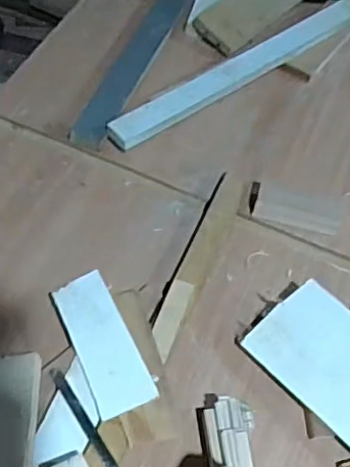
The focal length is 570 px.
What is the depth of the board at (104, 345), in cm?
65.3
